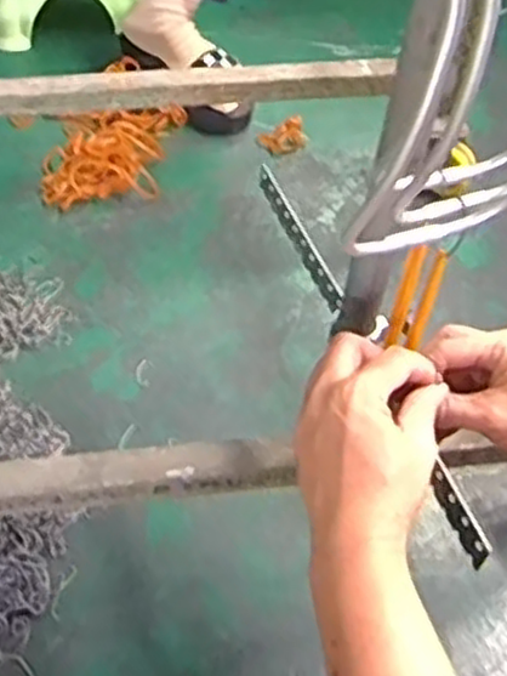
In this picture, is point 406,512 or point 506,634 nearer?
point 406,512

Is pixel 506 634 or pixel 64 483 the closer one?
pixel 64 483

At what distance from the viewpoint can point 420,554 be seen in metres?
0.799

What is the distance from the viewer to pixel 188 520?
2.611 ft

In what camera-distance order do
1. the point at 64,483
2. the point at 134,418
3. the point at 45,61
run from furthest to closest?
the point at 45,61
the point at 134,418
the point at 64,483

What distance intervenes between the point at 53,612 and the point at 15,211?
0.483 metres

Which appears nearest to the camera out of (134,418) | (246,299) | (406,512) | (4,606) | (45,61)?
(406,512)

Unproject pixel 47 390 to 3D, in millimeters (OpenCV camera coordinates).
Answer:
(-206, 52, 859)

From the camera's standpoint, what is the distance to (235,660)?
0.734m

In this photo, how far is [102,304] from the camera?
0.936 metres

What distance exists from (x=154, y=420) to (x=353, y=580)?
1.493 feet

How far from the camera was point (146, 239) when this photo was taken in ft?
3.280

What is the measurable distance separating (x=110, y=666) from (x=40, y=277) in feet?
1.391

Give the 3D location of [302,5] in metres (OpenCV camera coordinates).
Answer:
(0.078, -0.520, 1.330)

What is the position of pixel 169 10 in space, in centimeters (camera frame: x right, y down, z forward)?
(-10.7, -42.1, 107.8)

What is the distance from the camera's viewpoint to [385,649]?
1.348ft

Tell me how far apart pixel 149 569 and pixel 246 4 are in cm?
92.2

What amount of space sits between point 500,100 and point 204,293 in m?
0.533

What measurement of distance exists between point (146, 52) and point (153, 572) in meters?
0.695

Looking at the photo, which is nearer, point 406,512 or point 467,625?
point 406,512

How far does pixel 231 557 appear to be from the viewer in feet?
2.559

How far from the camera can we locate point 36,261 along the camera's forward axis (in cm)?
96.2

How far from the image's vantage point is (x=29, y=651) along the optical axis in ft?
2.343
